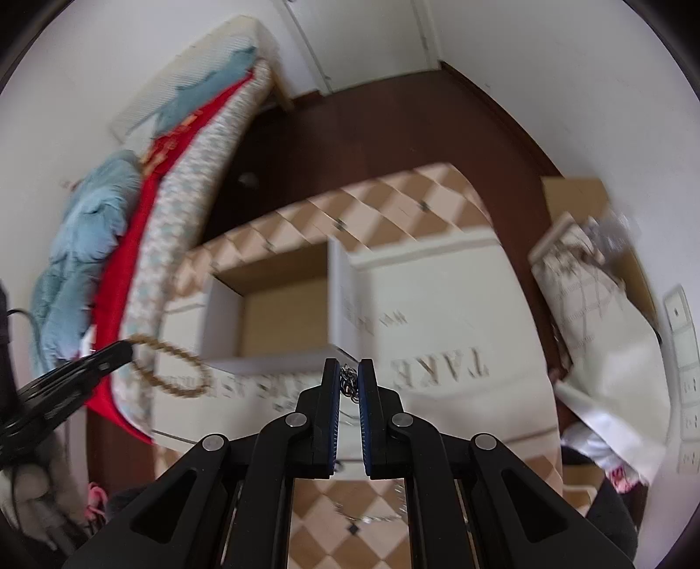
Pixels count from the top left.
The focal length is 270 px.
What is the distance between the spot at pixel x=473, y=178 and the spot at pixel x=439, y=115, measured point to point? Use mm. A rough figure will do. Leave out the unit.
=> 555
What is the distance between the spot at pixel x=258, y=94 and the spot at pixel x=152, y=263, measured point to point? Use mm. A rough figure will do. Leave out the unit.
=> 1129
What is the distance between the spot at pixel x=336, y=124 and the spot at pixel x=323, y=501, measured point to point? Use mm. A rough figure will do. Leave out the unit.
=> 1684
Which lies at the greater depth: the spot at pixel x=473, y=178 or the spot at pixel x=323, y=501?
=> spot at pixel x=473, y=178
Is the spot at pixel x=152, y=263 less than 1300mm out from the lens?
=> Yes.
